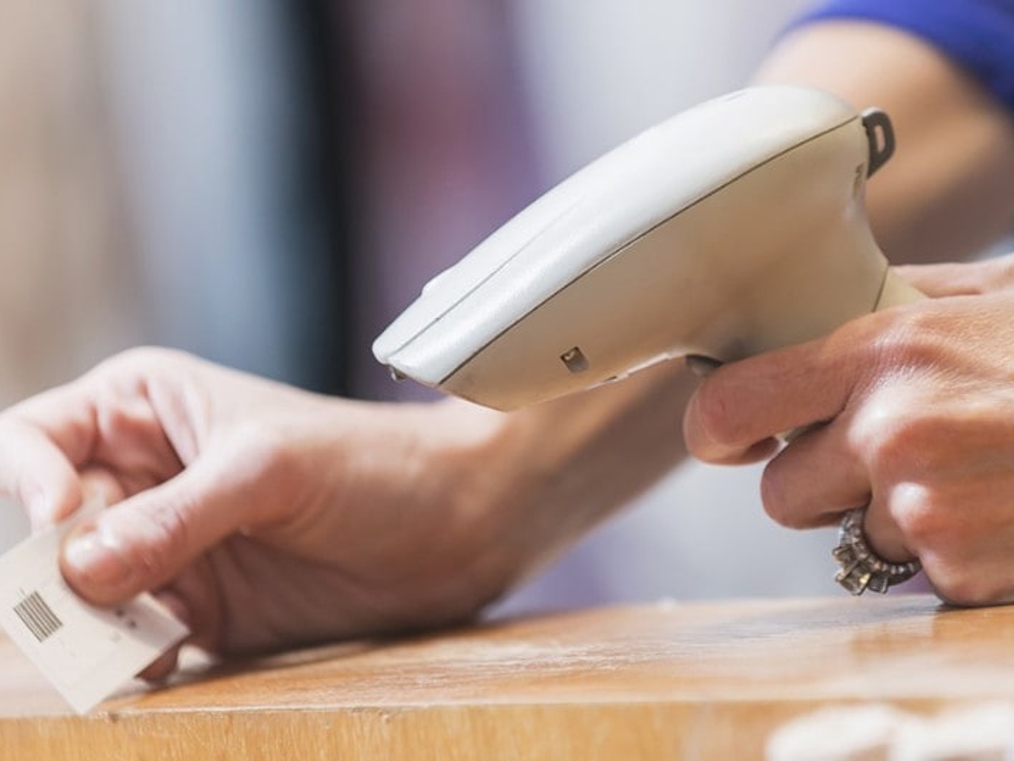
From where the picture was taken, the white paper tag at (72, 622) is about 23 inches away.
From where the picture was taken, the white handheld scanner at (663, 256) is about 21 inches away.
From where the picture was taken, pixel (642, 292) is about 21 inches away.
